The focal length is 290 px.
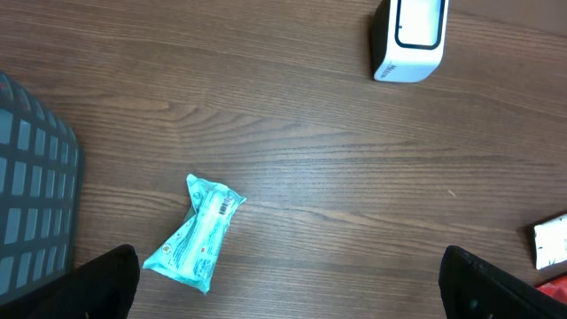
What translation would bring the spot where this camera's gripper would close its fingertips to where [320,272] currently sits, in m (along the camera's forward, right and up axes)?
(0.297, 0.049, -0.119)

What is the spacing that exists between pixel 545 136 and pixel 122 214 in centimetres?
68.6

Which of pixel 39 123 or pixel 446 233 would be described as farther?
pixel 446 233

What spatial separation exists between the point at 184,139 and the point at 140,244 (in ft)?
0.48

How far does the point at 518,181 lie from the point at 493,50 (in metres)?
0.24

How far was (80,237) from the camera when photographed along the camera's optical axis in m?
0.35

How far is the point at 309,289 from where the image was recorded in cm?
38.6

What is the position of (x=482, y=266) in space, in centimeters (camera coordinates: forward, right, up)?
(7.4, 5.1, -2.7)

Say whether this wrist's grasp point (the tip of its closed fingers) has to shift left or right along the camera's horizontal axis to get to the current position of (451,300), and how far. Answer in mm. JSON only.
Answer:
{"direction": "right", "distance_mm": 49}

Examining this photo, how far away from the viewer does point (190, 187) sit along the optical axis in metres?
0.36

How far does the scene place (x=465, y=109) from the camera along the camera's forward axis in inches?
18.91

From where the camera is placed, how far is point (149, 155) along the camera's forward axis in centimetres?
38.2

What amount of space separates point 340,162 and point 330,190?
44 mm

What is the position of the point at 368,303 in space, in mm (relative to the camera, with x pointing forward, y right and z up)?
(395, 116, -197)

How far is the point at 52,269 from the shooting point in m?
0.29

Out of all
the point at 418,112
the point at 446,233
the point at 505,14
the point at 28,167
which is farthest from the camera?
the point at 505,14

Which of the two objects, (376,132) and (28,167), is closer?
(28,167)

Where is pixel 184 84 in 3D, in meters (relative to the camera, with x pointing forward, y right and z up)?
(0.407, -0.142, 0.108)

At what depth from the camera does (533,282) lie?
0.44 metres

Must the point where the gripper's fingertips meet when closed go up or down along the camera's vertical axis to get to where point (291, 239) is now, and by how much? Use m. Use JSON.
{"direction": "down", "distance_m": 0.074}

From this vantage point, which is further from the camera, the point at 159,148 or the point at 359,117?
the point at 359,117

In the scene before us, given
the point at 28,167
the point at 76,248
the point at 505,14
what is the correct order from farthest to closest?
the point at 505,14, the point at 76,248, the point at 28,167

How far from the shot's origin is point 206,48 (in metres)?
0.42

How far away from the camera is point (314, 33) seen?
0.46 meters

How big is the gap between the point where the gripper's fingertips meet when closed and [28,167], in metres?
0.26

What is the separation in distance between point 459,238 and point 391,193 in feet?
0.42

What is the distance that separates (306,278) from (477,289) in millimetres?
341
